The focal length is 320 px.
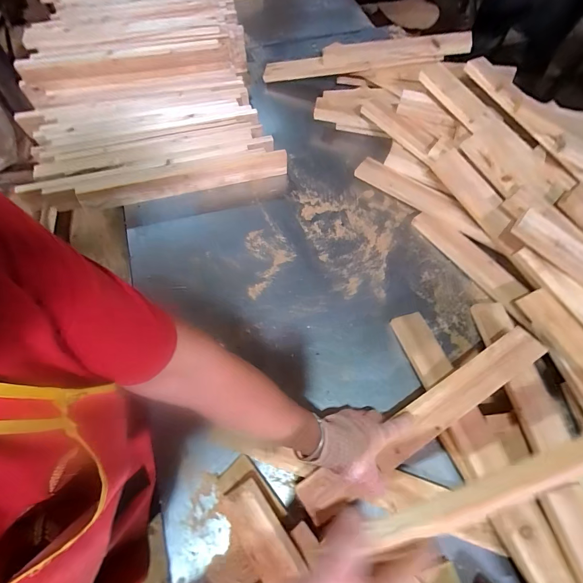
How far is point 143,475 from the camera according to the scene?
1.570ft

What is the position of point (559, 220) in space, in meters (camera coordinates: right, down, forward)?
(0.526, -0.141, 0.631)

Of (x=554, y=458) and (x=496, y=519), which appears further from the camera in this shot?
(x=496, y=519)

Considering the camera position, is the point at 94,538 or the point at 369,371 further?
the point at 369,371

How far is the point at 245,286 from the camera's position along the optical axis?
68.2cm

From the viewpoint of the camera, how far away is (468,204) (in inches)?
29.00

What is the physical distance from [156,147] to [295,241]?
0.416 m

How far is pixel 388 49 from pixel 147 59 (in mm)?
654

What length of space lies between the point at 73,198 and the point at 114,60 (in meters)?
0.449

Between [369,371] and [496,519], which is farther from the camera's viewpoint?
[369,371]

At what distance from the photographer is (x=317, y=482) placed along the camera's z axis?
0.497 m

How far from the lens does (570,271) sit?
616 mm

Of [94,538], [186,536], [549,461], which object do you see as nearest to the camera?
[94,538]

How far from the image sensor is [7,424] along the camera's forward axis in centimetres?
19.9

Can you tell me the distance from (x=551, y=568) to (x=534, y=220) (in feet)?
1.801

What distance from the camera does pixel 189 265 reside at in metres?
0.695

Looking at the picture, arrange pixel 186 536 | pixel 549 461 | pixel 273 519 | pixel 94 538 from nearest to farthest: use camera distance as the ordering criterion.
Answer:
pixel 94 538, pixel 549 461, pixel 273 519, pixel 186 536

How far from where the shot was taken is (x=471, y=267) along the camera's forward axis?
0.706m

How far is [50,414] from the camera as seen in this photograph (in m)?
0.225

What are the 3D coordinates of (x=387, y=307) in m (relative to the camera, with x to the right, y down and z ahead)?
(0.200, 0.033, 0.667)

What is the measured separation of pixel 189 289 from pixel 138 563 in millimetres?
558

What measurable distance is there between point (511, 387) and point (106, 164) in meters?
0.972

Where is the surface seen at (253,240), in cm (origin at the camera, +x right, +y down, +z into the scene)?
(-8.8, -11.6, 73.4)
